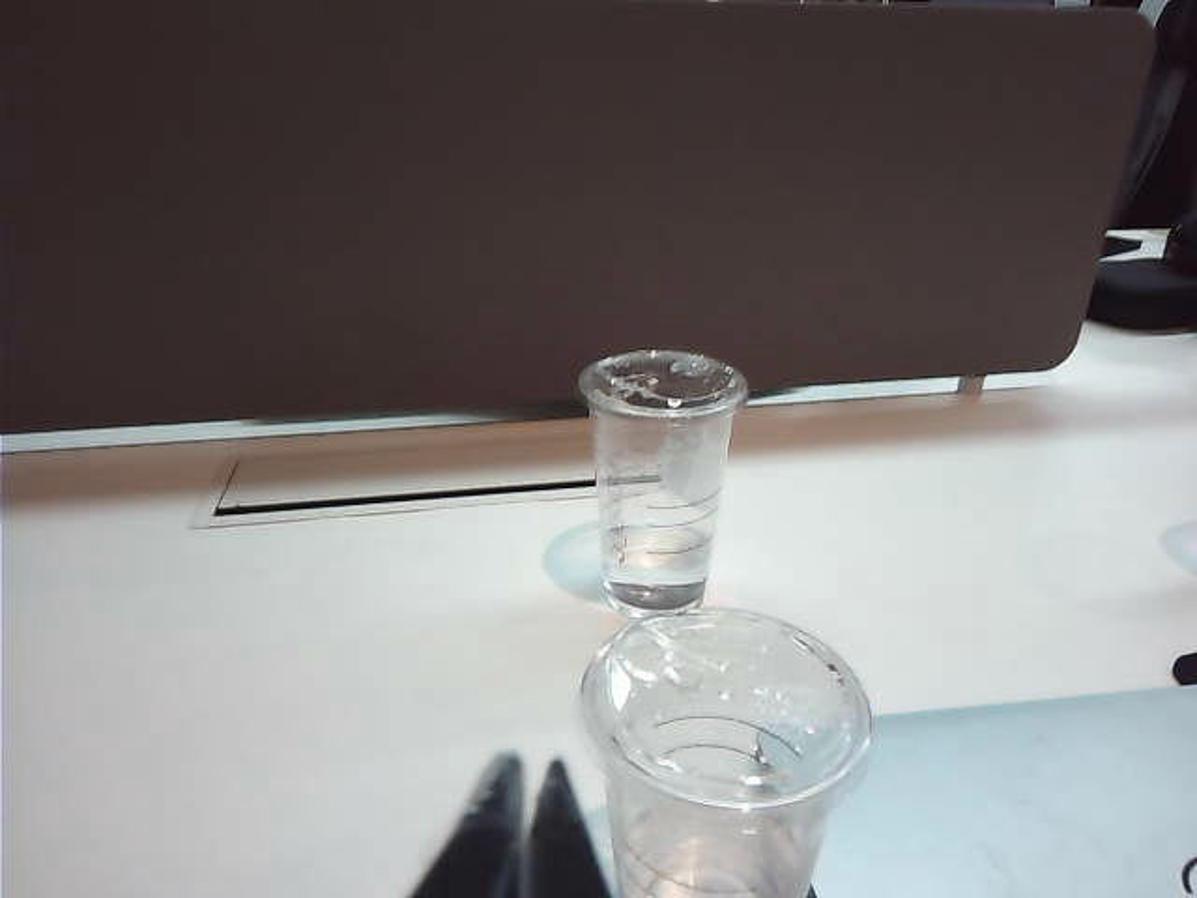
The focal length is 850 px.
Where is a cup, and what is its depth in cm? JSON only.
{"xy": [730, 724], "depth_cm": 27.1}
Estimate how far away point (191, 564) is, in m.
0.565
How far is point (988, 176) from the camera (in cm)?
74.1
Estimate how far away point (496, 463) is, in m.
0.706
